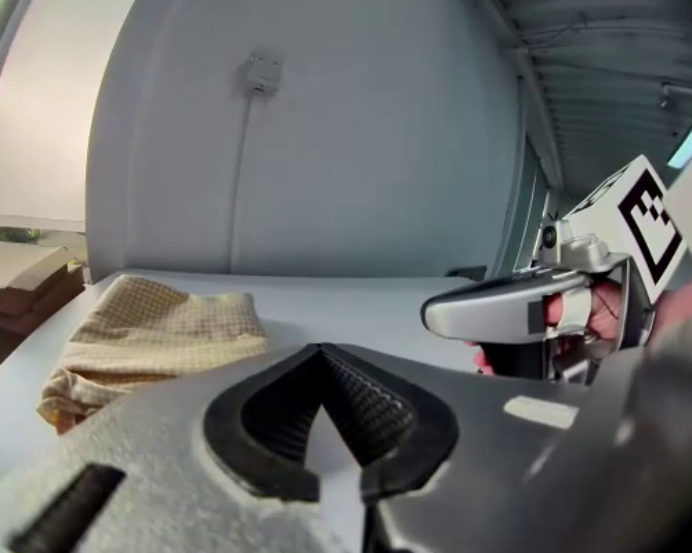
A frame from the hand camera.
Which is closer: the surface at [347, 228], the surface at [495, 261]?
surface at [347, 228]

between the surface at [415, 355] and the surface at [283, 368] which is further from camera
surface at [415, 355]

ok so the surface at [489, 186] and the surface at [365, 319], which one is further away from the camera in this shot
surface at [489, 186]

